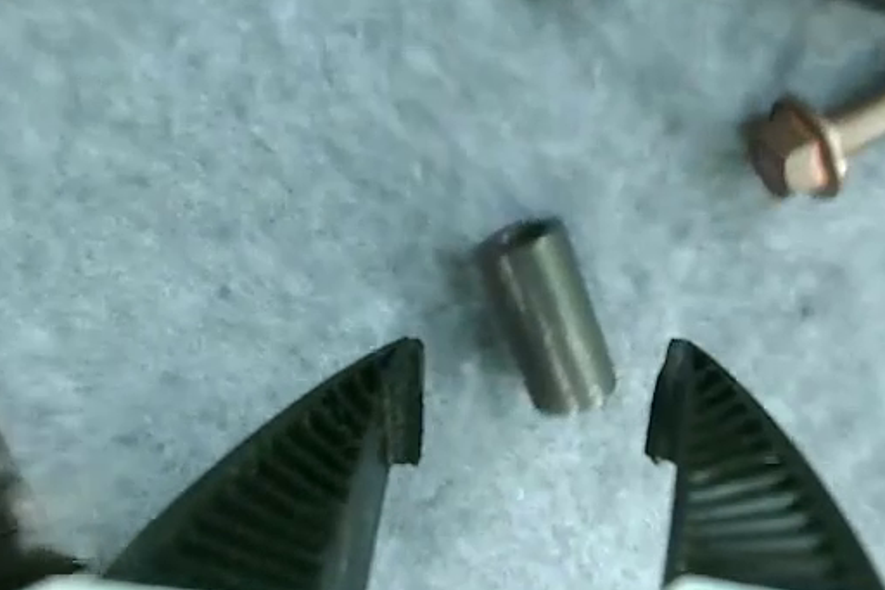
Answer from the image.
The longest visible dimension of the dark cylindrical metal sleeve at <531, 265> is 3.7 centimeters.
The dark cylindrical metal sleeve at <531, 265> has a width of 1.7 centimeters.
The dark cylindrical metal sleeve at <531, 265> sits 14.1 centimeters from the camera.
